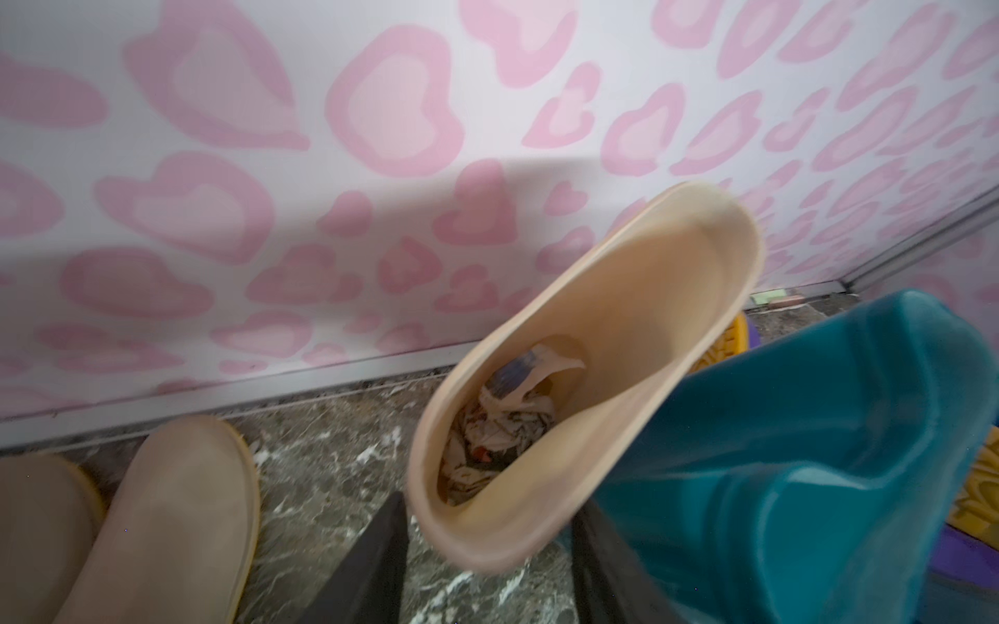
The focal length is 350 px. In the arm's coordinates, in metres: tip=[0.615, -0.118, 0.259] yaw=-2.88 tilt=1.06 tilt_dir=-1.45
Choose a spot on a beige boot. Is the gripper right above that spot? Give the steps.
Beige boot: pixel (168, 564)
Spot straight below the gripper: (422, 537)
Offset right in the image ≈ -0.157 m
Offset up in the image ≈ -0.015 m
Image right, in the arm's axes = (cos(yaw), sin(yaw)) = (cos(-2.88), sin(-2.88)) = (-0.966, -0.259)
Image up, in the arm's axes = (-sin(yaw), cos(yaw)) = (0.259, -0.966)
Move = offset right · image right + offset up · image up = -0.157 · (-0.966, -0.259) + (-0.015) · (0.259, -0.966) = (0.148, 0.055) m
Target = tip + move = (0.615, -0.118) + (0.148, 0.055) = (0.763, -0.063) m
Distance to move = √(0.148² + 0.055²) = 0.158 m
Lined up (within 0.02 m)? 0.158 ≥ 0.02, so no
